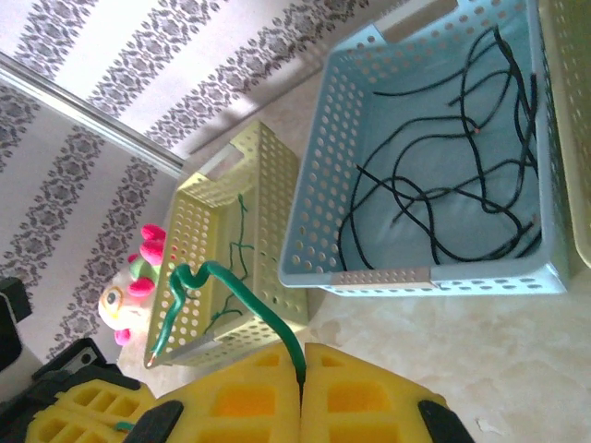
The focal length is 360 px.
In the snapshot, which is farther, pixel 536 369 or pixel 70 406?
pixel 536 369

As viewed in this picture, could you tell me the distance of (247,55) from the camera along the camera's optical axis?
24.22 inches

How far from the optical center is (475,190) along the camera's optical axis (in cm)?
31.0

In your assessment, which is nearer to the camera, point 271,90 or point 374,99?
point 374,99

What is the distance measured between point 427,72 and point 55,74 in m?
0.71

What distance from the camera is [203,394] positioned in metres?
0.07

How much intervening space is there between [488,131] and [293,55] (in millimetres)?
383

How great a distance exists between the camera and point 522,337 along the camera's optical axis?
0.24m

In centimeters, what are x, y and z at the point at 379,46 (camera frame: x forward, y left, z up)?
(40.4, -9.3, 20.0)

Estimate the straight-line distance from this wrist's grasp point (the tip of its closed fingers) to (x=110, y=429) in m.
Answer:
0.12

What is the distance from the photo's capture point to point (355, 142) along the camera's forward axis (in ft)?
1.40

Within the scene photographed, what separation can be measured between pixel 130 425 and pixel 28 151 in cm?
75.1

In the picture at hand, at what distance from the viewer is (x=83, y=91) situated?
753 mm

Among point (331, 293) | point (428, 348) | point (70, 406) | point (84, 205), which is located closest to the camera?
point (70, 406)

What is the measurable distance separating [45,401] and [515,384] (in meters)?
0.27

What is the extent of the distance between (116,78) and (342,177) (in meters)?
0.56

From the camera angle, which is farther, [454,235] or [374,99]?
[374,99]

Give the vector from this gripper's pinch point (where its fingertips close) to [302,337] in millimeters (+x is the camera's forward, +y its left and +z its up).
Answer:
(291, -6, -83)

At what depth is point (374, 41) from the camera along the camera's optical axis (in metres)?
0.40

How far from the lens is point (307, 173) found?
36.5cm

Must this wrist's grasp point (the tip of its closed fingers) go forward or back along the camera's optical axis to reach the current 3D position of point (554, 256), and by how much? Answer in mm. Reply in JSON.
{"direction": "forward", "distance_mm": 93}

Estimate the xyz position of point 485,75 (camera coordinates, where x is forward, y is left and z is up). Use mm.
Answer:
(351, -185, 147)

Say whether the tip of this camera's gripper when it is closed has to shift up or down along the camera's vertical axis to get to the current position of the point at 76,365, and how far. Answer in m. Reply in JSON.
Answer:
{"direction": "down", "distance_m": 0.048}

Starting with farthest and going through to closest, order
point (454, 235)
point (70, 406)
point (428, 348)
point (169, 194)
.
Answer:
point (169, 194) > point (454, 235) > point (428, 348) > point (70, 406)

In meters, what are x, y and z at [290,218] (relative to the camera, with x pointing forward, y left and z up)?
(0.342, 0.005, 0.007)

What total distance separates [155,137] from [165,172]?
9.2cm

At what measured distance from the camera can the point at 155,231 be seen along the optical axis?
0.66 m
